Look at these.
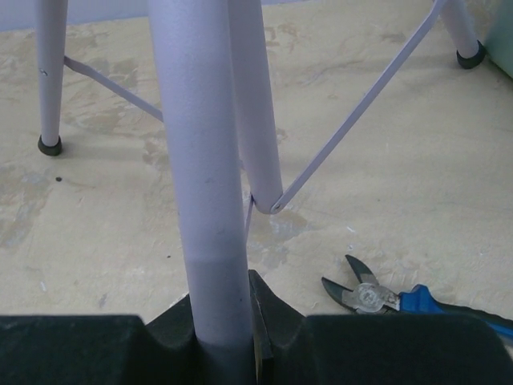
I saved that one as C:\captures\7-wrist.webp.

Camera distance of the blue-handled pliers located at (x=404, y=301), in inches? ~8.0 in.
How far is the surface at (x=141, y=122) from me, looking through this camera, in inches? ~12.8 in.
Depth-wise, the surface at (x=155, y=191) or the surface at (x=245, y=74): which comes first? The surface at (x=245, y=74).
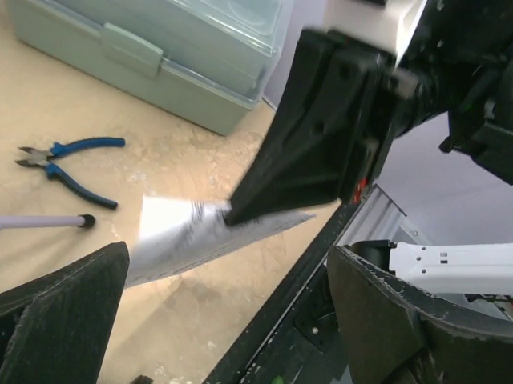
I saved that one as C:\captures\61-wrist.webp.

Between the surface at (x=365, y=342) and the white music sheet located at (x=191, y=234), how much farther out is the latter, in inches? ~4.1 in.
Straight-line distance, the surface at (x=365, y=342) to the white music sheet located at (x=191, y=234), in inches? ~5.0 in.
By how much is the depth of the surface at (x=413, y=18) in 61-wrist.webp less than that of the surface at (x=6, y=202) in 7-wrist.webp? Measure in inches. 4.4 in.
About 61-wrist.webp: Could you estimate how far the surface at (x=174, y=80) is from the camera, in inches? ~21.7 in.
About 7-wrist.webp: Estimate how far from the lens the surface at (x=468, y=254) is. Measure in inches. ~9.1 in.
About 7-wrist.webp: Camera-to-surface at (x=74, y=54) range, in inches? ~15.4 in.
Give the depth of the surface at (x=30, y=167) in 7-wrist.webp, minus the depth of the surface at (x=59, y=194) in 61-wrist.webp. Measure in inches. -6.4 in.
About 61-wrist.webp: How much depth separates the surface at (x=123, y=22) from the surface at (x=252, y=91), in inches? ~2.9 in.
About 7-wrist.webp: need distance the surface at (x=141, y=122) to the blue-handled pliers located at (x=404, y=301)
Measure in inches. ~10.4 in.
